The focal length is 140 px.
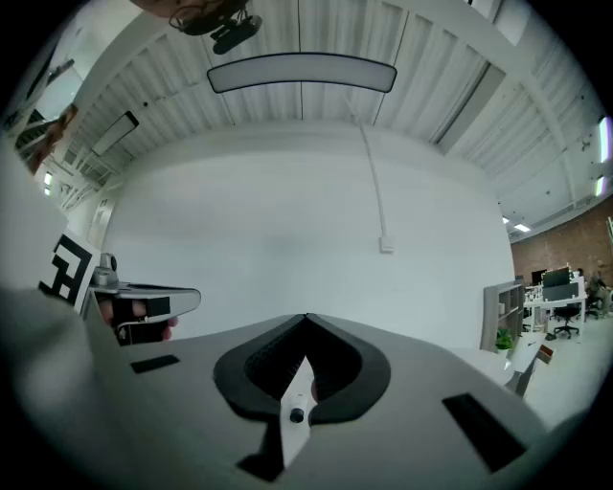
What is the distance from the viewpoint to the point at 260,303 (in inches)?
28.45

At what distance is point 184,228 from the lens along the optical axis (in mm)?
852

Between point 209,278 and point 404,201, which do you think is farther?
point 404,201

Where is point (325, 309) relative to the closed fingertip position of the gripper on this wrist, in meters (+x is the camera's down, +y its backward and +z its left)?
(0.291, -0.607, -0.107)

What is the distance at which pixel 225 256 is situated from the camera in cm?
79.6

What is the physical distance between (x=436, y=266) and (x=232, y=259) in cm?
129.8

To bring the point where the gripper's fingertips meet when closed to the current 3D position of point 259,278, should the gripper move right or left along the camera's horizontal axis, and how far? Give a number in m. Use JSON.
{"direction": "left", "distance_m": 0.250}

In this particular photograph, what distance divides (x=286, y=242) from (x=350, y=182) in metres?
0.599

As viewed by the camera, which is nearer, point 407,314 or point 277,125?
point 407,314

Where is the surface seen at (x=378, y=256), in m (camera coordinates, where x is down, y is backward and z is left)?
(0.076, -0.789, -0.424)

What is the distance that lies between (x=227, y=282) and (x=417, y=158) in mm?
1815

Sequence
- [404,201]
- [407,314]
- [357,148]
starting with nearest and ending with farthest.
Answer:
[407,314] → [404,201] → [357,148]

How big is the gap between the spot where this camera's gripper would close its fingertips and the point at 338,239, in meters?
0.742

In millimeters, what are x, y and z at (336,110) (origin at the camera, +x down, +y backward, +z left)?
(-1253, -1054, -287)

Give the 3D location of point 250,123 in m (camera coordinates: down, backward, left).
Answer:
(-1.220, -1.164, 0.564)

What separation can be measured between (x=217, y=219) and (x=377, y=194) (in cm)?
109.0

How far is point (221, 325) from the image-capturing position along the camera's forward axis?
684 mm

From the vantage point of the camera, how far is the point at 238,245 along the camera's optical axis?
0.815 m

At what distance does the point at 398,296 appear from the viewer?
724 mm

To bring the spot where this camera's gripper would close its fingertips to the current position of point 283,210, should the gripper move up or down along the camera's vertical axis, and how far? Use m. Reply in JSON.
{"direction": "up", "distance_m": 0.263}

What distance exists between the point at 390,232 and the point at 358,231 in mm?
214

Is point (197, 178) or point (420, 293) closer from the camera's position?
point (420, 293)

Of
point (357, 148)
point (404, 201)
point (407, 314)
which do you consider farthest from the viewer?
point (357, 148)

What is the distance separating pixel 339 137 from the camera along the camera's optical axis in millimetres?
1073

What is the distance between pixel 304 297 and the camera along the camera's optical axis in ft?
2.405

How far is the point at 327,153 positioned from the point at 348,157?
166mm

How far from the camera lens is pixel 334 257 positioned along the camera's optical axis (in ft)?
2.591
